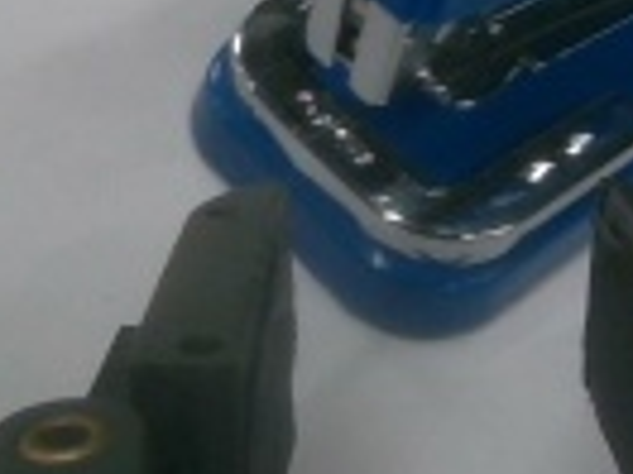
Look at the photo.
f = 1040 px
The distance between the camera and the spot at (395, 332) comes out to 14 centimeters.
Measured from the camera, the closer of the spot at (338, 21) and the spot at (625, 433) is the spot at (625, 433).
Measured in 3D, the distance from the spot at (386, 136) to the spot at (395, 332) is 3 centimeters.
